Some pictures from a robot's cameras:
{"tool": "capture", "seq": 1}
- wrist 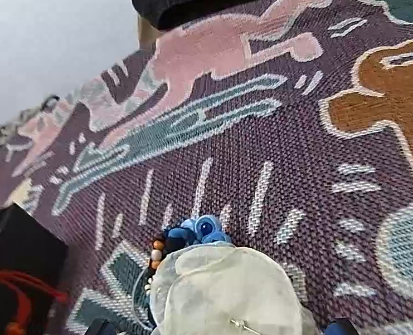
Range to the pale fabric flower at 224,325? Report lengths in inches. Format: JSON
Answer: {"result_in": 5.0}
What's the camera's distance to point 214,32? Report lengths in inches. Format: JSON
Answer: {"result_in": 14.2}
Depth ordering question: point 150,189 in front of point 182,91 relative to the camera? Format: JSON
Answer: {"result": true}
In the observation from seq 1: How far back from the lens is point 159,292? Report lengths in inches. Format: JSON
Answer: {"result_in": 5.9}
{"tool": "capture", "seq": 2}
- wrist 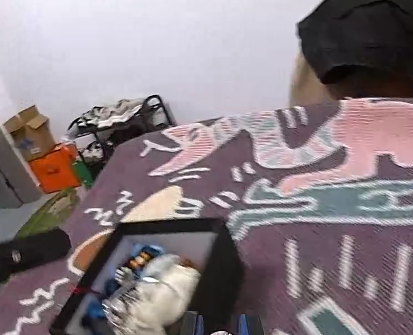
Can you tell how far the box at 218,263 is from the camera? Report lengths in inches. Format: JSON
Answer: {"result_in": 8.8}
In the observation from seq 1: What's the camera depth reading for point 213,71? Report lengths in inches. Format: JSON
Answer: {"result_in": 13.6}
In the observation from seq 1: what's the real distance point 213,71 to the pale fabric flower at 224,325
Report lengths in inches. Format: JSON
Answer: {"result_in": 10.7}
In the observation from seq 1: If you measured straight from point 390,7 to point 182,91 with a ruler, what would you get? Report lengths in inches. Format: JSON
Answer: {"result_in": 9.0}
